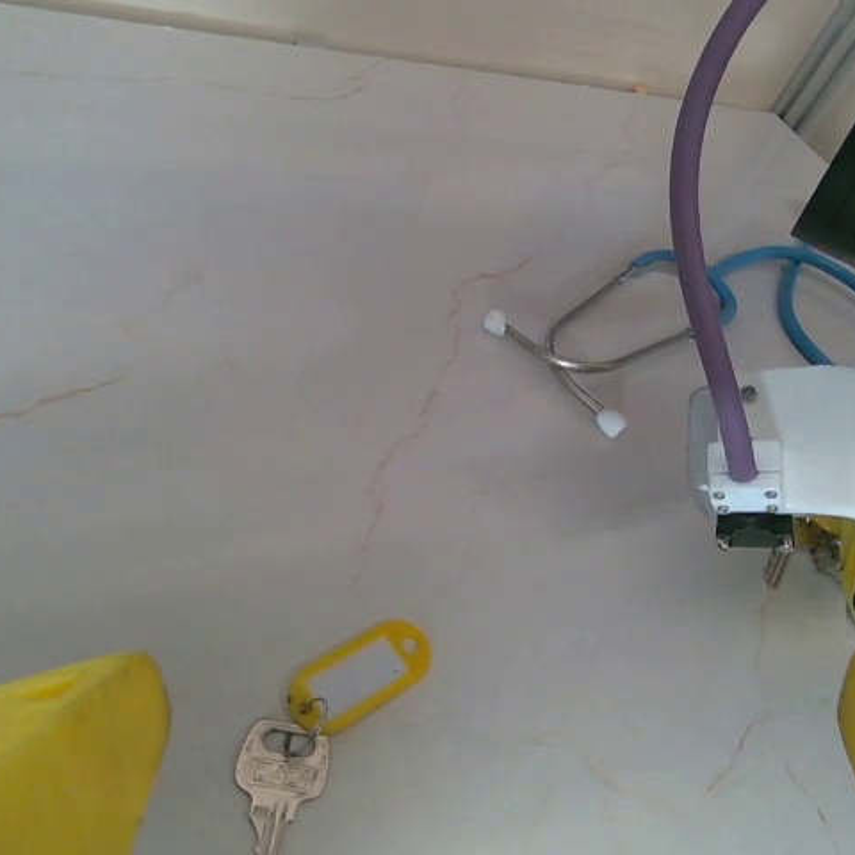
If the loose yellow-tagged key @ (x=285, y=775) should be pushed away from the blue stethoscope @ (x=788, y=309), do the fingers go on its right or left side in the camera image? right
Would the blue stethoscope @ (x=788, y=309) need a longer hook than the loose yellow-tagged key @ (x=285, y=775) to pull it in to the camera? yes
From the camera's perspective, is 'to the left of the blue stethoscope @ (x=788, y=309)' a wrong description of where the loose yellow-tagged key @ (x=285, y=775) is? no
